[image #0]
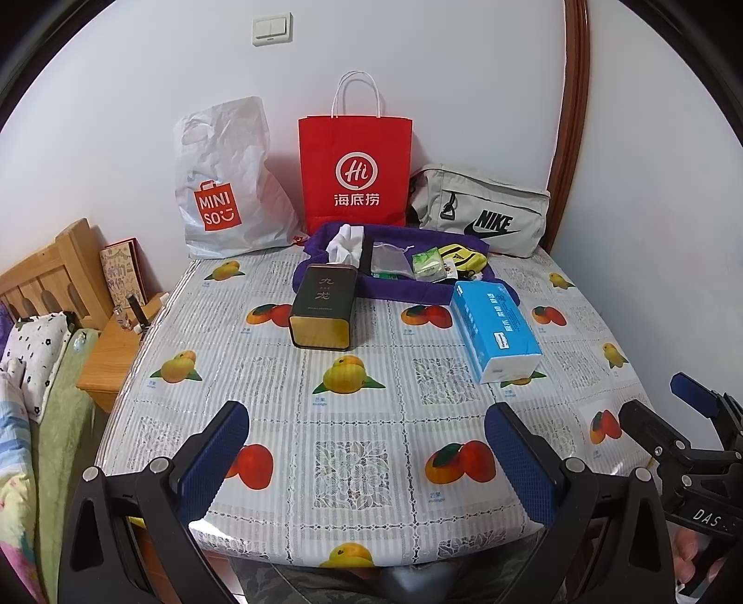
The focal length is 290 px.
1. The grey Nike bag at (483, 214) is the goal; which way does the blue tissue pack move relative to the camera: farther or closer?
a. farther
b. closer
a
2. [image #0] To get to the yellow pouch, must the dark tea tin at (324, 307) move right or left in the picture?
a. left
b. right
b
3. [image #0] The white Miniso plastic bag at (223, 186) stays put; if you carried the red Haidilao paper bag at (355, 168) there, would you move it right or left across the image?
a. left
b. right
a
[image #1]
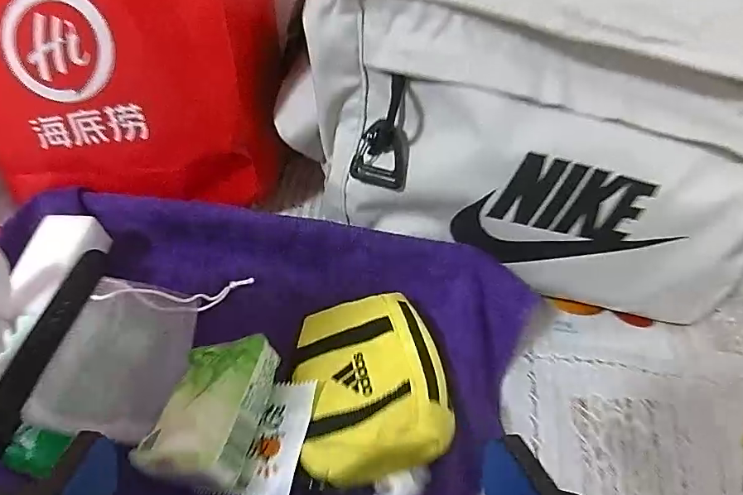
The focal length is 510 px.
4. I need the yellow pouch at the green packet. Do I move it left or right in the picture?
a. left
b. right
a
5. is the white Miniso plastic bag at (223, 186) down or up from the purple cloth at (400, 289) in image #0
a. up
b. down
a
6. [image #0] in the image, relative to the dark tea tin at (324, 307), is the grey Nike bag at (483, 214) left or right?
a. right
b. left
a
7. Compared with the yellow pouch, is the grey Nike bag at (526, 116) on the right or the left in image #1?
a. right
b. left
a
